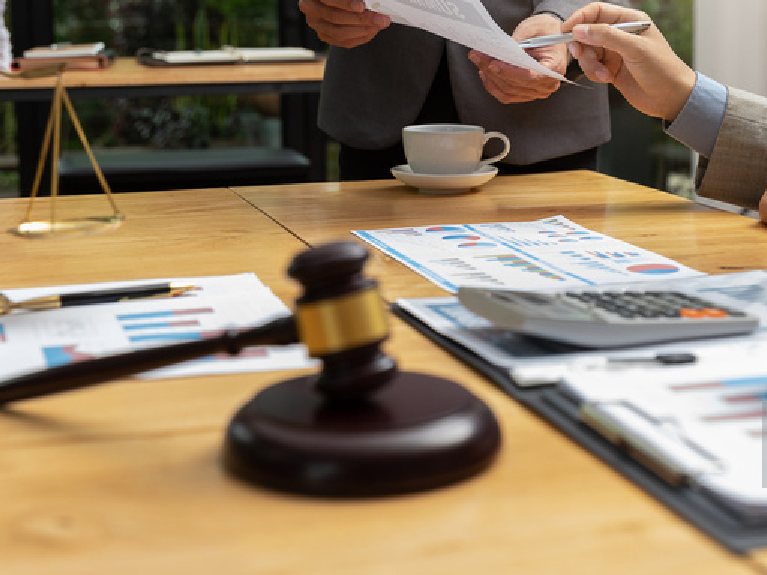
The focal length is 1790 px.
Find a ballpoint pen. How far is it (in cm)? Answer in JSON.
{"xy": [571, 36], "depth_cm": 159.4}
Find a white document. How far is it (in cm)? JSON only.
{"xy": [523, 255], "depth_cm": 136.6}
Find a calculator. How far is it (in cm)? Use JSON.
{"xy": [608, 314], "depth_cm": 110.0}
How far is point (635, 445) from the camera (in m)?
0.97
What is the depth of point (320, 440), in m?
0.94
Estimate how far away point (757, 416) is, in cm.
99.2
